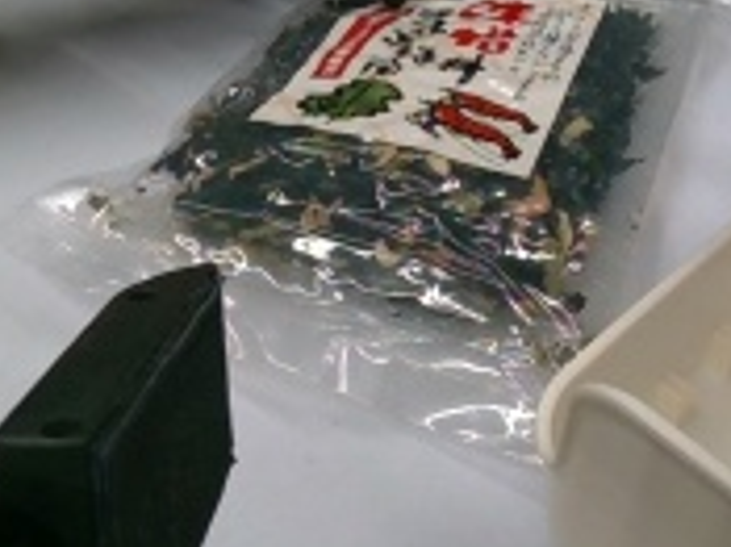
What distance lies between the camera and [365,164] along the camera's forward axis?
0.294 metres

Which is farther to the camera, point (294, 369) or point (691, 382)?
point (294, 369)

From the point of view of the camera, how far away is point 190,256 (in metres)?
0.289

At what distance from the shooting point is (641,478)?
5.81 inches

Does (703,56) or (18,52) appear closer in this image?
(703,56)

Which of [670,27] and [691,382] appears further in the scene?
[670,27]

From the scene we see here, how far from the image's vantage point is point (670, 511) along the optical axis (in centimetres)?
14.6

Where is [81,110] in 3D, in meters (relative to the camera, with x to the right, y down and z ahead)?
(-0.114, -0.066, 0.375)

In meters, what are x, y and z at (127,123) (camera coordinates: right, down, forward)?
(-0.094, -0.060, 0.367)

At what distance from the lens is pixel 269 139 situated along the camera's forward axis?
307 mm

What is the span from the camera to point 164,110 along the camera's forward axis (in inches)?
14.60

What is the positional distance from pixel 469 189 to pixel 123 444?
22.4cm

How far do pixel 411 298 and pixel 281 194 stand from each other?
57 millimetres

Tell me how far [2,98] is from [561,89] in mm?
230

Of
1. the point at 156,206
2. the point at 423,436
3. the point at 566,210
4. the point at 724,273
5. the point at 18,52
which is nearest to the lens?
the point at 724,273

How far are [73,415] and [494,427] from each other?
19.4 centimetres

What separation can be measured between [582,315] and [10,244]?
197mm

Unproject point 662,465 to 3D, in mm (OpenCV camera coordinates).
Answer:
(47, 30, 141)

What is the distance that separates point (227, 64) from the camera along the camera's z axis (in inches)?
15.41

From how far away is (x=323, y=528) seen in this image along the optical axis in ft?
0.780

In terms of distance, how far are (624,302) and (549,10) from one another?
147mm

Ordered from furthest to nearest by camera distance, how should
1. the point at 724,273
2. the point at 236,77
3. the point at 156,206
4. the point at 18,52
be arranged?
the point at 18,52 → the point at 236,77 → the point at 156,206 → the point at 724,273

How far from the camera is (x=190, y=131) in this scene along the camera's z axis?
326 millimetres
